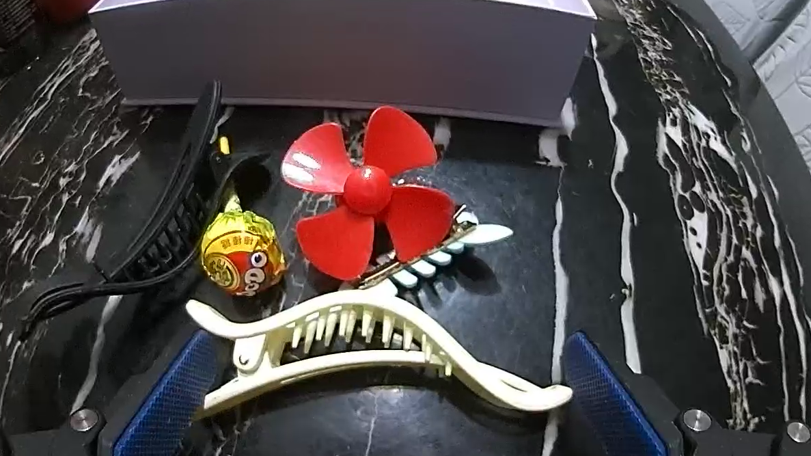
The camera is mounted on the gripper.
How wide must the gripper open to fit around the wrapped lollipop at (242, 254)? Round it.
Around 0.03 m.
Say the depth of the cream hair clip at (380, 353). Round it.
Around 0.12 m.
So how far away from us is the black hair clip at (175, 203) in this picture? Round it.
Around 0.12 m.
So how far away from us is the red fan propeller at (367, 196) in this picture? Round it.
Around 0.12 m.
